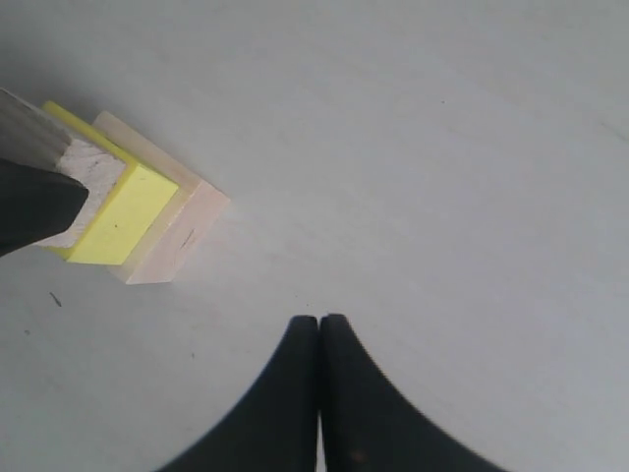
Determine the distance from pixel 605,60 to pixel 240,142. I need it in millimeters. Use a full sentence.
As the crow flies, pixel 605,60 to pixel 240,142 is 293 mm.
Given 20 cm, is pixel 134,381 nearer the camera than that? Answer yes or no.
No.
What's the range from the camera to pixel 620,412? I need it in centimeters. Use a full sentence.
The estimated depth of pixel 620,412 from the camera is 35 cm.
